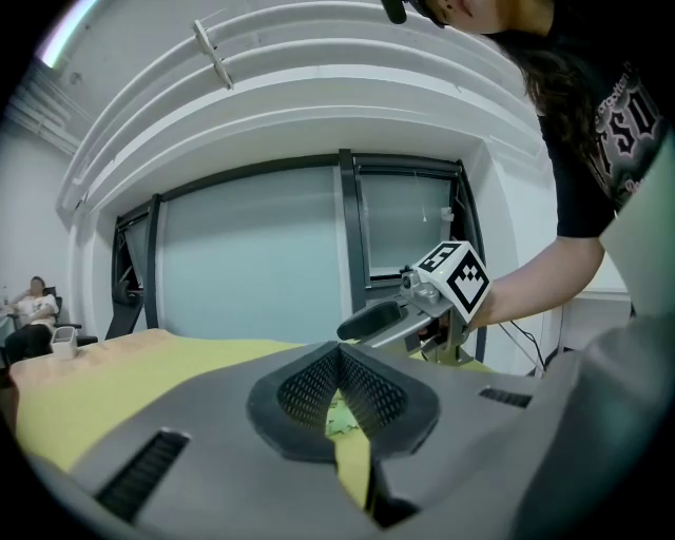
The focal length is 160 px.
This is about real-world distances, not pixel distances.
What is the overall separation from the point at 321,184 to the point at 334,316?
88.0cm

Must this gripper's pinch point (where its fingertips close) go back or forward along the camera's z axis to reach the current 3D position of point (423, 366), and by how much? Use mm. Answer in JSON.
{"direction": "back", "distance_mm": 42}

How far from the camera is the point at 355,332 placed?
0.786 feet

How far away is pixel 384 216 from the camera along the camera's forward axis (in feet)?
3.651

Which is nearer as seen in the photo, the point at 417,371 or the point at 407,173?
the point at 417,371

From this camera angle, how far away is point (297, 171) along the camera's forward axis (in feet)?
3.303

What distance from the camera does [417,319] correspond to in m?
0.159

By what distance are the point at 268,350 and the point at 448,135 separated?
149.9 cm

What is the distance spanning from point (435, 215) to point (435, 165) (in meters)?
0.386

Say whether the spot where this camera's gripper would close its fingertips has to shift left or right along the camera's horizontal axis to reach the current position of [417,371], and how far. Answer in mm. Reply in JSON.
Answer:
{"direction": "right", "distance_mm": 30}

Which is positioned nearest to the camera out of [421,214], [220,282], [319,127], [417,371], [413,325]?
[417,371]

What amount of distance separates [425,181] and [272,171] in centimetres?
115.4

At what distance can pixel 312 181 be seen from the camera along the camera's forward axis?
1.002 m

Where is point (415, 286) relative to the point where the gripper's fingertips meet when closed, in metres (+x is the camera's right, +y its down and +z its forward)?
(0.094, -0.028, 0.086)

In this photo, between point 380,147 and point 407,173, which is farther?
point 407,173

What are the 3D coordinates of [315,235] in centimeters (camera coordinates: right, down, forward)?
(-13.6, -19.9, 98.6)

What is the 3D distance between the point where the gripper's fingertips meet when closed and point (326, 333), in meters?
0.934

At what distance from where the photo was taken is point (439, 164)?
3.006ft

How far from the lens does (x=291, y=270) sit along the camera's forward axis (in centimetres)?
98.1

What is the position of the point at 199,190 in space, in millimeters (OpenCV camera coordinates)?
(-1149, -643, 1005)

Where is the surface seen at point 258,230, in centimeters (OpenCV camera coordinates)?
(-52.8, -24.7, 99.3)

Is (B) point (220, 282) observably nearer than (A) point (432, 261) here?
No

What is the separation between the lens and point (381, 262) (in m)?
1.187

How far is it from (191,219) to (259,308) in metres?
0.946

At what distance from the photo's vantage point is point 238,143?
2.364ft

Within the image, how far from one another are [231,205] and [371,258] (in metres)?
1.124

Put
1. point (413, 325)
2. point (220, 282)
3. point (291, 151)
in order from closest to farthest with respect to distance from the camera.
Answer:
1. point (413, 325)
2. point (291, 151)
3. point (220, 282)
